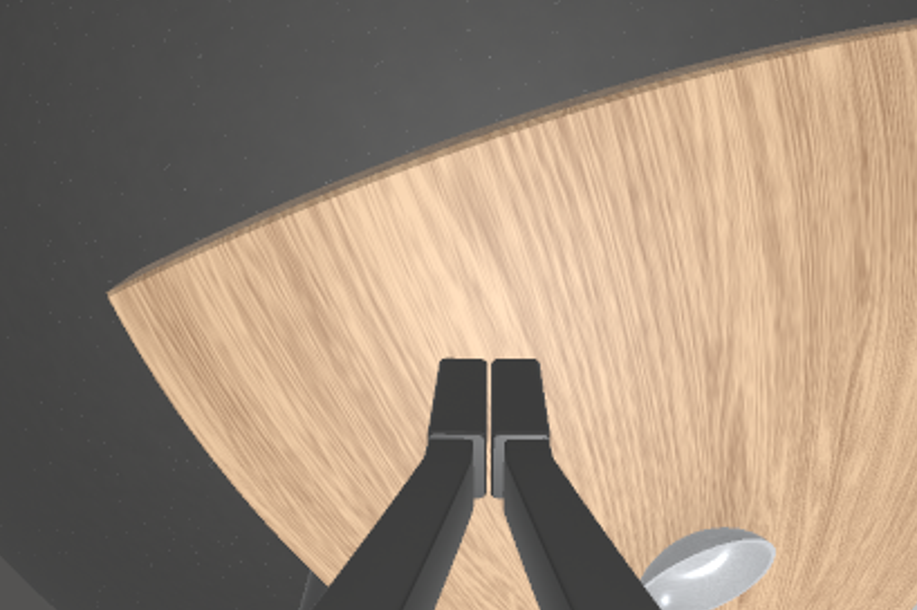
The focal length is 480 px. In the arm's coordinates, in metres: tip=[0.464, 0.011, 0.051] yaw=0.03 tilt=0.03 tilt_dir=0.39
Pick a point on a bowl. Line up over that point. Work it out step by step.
Bowl: at (707, 572)
Going straight down, the gripper lands at: (484, 287)
Gap right in the picture ≈ 0.136 m
Gap up in the picture ≈ -0.195 m
Picture right, in the arm's axes = (cos(yaw), sin(yaw)) = (cos(0.03), sin(0.03)) = (1.000, 0.030)
Picture up, in the arm's axes = (-sin(yaw), cos(yaw)) = (-0.030, 1.000)
Move = gap right × picture right + gap up × picture up = 0.136 × (1.000, 0.030) + (-0.195) × (-0.030, 1.000) = (0.142, -0.191) m
New position = tip + move = (0.464, 0.011) + (0.142, -0.191) = (0.606, -0.180) m
Distance to move = √(0.142² + (-0.191)²) = 0.238 m
Lined up already (within 0.02 m)? 0.238 ≥ 0.02, so no
